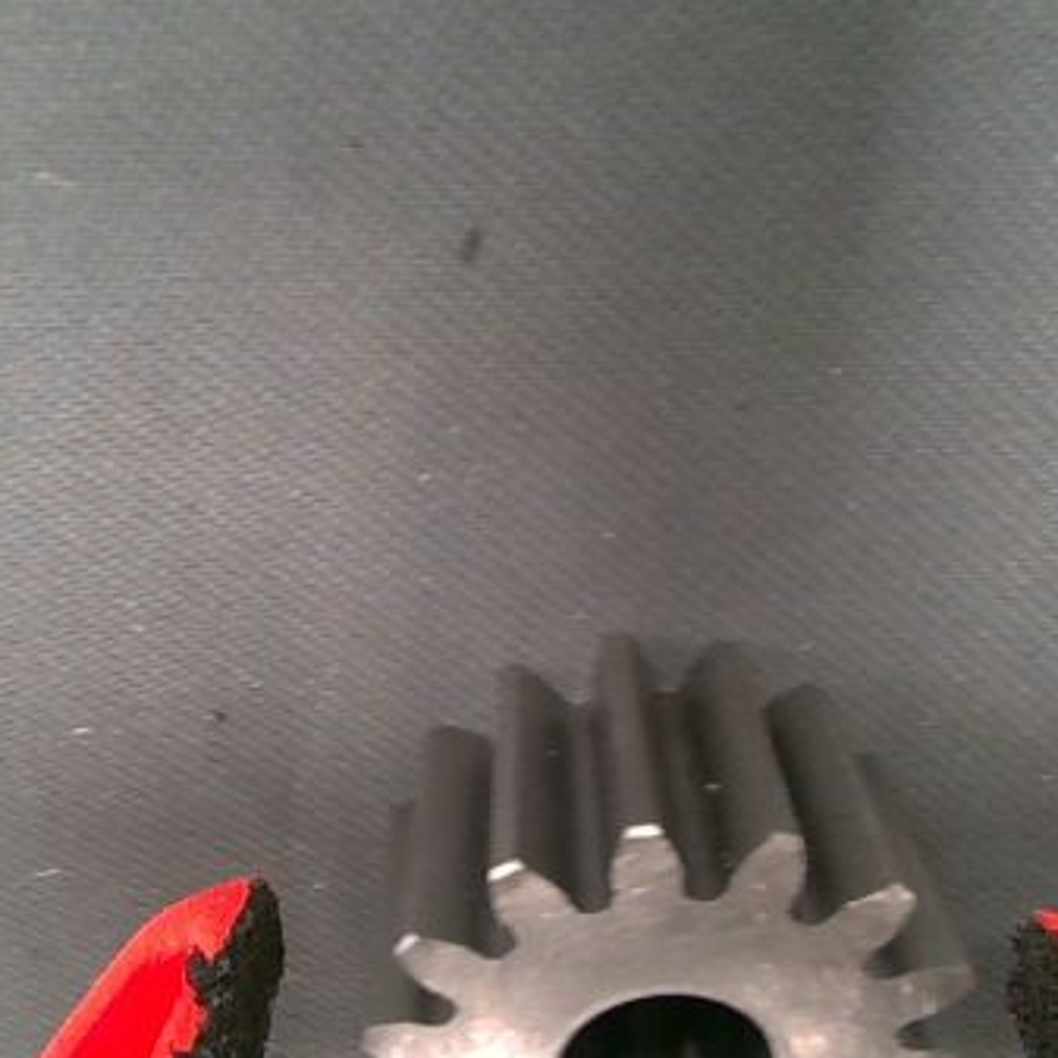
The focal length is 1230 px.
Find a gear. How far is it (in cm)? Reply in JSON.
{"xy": [673, 1047], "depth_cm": 8.9}
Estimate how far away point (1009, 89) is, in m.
0.07
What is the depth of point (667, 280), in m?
0.08
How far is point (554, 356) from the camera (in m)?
0.08
